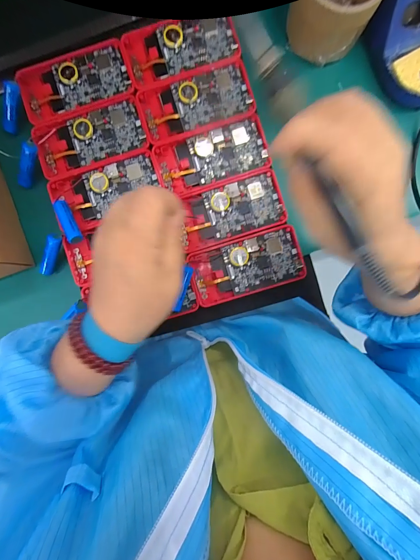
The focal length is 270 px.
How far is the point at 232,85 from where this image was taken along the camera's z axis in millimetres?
295

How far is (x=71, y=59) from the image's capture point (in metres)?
0.29

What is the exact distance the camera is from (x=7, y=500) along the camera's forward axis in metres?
0.18

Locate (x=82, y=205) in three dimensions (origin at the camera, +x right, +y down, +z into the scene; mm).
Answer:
(-141, -82, 297)

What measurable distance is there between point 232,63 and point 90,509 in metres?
0.42

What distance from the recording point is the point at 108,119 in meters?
0.30

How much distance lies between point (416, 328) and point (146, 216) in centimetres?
23.8

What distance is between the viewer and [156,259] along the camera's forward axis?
18.5 centimetres

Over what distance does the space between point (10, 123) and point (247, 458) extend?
1.379ft

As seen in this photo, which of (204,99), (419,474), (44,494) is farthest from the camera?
(204,99)

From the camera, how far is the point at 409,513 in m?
0.13

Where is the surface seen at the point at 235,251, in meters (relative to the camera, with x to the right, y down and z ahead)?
(0.028, -0.032, 0.295)

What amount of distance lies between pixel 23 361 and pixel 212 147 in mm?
271

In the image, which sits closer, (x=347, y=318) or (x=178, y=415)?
(x=178, y=415)

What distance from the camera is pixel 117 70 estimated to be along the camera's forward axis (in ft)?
0.98

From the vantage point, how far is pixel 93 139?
0.979ft

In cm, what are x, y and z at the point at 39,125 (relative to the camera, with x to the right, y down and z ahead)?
(-19.0, -17.1, 29.6)

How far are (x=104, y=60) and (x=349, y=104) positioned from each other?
0.28 metres

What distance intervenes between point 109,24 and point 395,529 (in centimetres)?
51.5

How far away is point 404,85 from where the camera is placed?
289mm

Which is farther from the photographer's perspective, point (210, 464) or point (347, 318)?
point (347, 318)

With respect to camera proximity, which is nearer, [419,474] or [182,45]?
[419,474]

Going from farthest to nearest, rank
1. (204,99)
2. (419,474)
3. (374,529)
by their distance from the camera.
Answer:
(204,99) > (419,474) > (374,529)
